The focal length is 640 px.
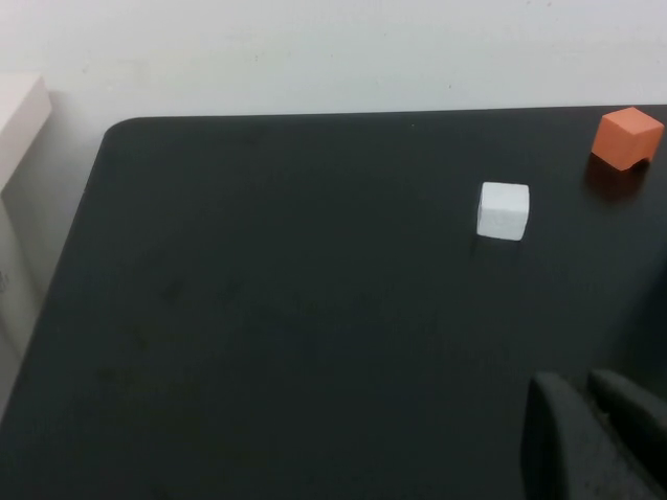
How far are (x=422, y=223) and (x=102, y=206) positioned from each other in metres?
0.25

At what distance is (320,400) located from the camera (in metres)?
0.37

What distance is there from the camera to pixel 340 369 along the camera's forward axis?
38.3cm

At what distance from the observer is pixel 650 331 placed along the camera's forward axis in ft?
1.35

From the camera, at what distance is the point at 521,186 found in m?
0.49

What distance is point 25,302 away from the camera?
0.62 m

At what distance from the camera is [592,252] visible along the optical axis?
0.47 m

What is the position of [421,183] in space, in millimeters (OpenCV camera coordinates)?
(75, -57, 542)

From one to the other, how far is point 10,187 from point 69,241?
0.784ft

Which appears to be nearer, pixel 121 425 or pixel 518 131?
pixel 121 425

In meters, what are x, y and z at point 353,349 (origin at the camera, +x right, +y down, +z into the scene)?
(0.012, 0.062, 0.396)

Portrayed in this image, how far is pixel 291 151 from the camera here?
1.906 ft

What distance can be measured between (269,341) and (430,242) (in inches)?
6.01

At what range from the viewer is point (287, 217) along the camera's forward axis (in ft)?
1.65

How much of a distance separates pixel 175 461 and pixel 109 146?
34.2 centimetres

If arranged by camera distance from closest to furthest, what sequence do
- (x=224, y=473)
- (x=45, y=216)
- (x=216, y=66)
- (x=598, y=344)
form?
(x=224, y=473) → (x=598, y=344) → (x=216, y=66) → (x=45, y=216)

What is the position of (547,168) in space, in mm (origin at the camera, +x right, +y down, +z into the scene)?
(188, -71, 562)

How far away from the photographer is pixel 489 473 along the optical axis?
331 millimetres

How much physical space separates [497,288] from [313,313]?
13.0 cm

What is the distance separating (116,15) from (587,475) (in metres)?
0.58

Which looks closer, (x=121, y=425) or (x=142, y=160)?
(x=121, y=425)

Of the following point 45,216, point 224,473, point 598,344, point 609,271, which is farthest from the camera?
point 45,216

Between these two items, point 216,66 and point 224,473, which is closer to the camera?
point 224,473
